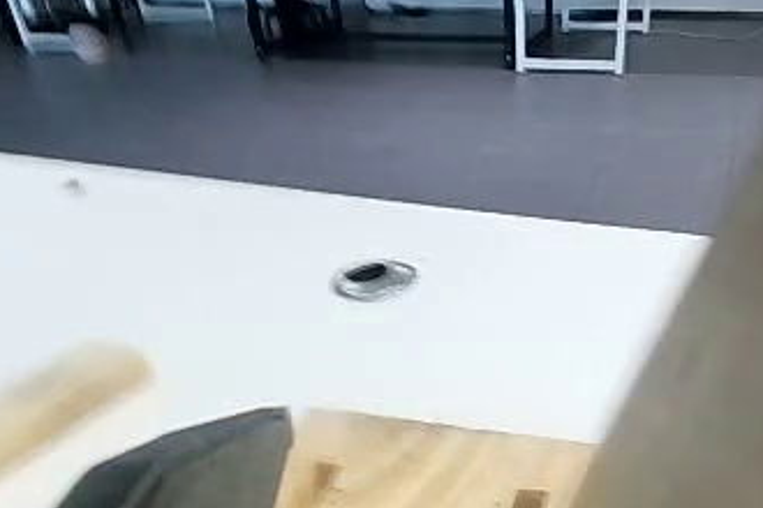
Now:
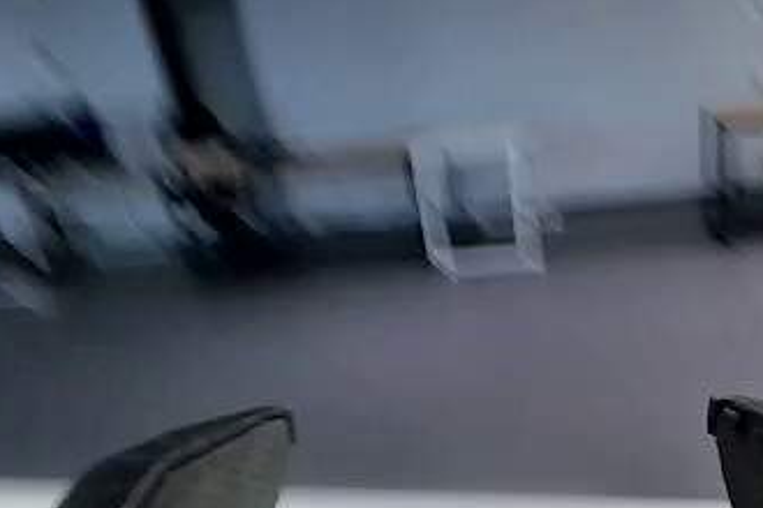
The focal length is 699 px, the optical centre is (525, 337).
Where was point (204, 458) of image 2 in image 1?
on the gripper
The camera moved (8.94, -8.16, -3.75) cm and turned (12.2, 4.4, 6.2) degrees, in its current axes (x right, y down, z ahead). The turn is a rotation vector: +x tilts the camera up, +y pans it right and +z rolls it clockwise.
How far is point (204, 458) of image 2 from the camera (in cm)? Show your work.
Match in image 1: it moves with the camera, so can't triangulate
Depth by eye: about 7.7 cm
